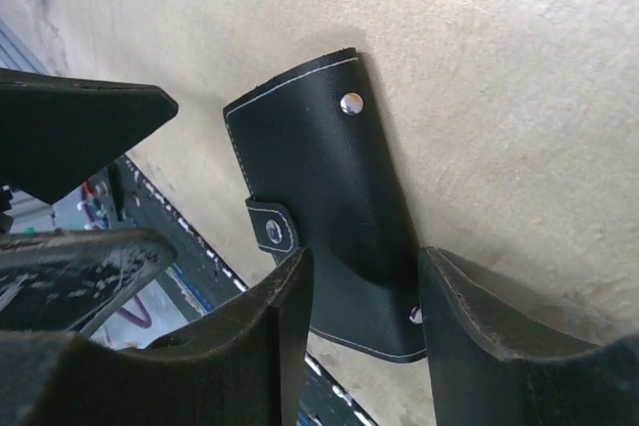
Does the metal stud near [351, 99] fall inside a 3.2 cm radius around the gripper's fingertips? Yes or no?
No
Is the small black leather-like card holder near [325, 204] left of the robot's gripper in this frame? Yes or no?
Yes
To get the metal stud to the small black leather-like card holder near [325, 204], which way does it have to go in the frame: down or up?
Down
